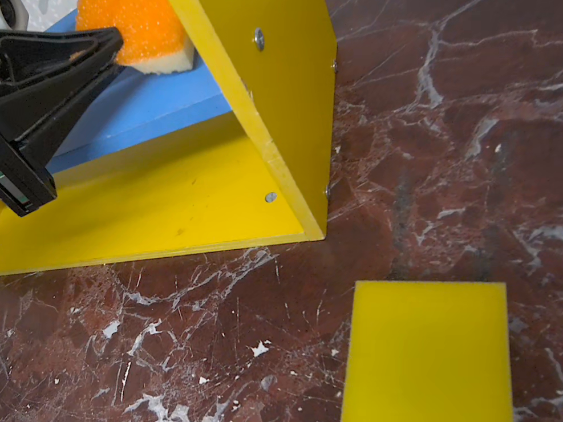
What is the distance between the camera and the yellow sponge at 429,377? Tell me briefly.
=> Its depth is about 8.5 inches.
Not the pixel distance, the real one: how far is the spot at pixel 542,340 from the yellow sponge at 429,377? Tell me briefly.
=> Estimated: 2.4 inches.
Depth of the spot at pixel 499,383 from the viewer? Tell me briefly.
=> The depth is 8.1 inches.
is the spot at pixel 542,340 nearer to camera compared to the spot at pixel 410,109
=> yes
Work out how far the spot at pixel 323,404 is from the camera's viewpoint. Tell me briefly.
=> 9.7 inches.
